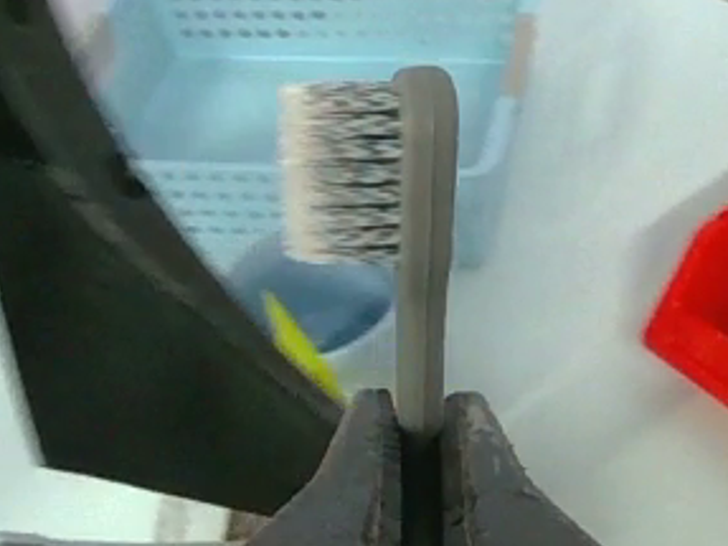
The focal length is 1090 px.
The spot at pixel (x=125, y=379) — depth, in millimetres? Around 192 millimetres.
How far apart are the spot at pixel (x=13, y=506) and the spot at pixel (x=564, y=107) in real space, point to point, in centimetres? Roughly 41.4 centimetres.
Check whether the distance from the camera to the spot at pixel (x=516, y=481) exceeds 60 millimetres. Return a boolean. true
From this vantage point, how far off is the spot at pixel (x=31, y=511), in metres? Maybe 0.581 metres.
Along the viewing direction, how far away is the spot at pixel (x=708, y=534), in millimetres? The depth is 501 millimetres.
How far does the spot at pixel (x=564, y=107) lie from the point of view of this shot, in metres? 0.716 metres from the camera.
